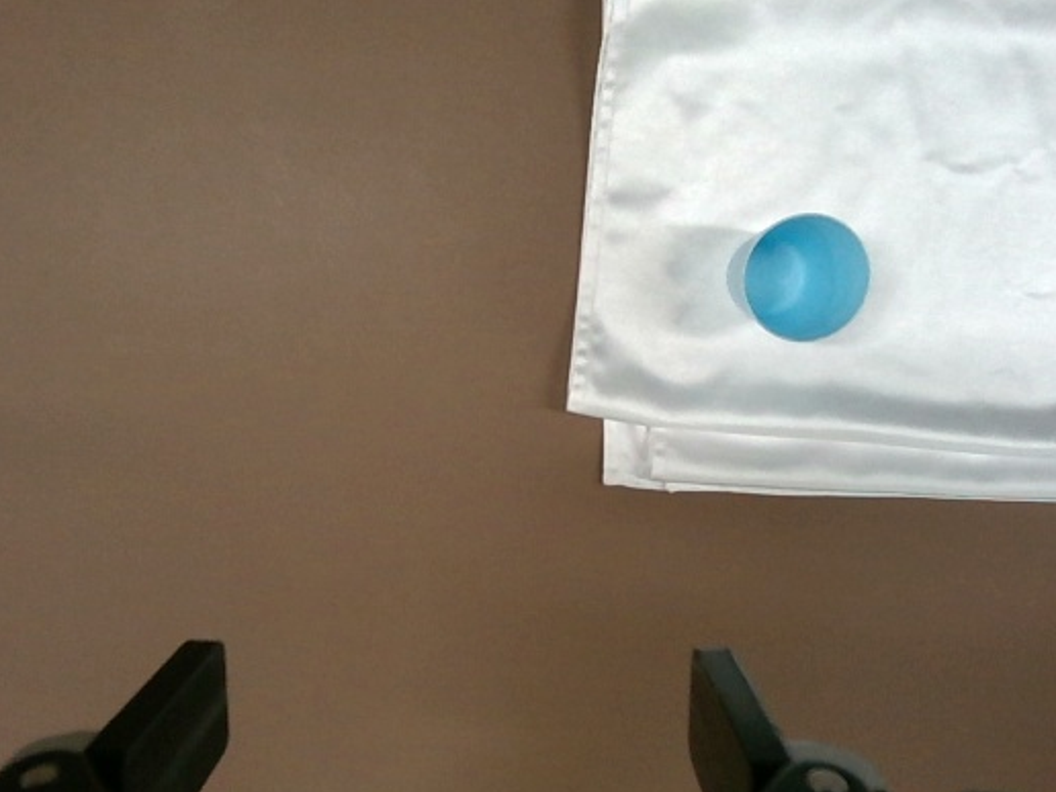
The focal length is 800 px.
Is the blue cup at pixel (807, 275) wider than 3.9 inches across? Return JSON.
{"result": false}
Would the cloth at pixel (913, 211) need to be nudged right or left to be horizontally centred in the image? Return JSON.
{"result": "left"}
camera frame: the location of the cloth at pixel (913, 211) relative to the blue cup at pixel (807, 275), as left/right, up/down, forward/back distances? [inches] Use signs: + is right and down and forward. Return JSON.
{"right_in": 4.0, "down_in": -2.1, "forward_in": 3.0}
